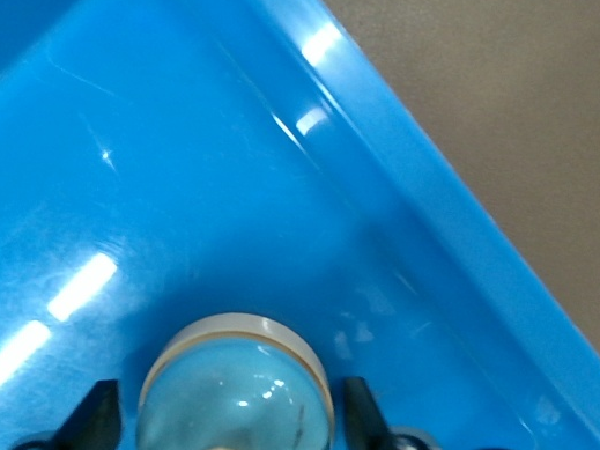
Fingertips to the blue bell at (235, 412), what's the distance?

0.045 meters.

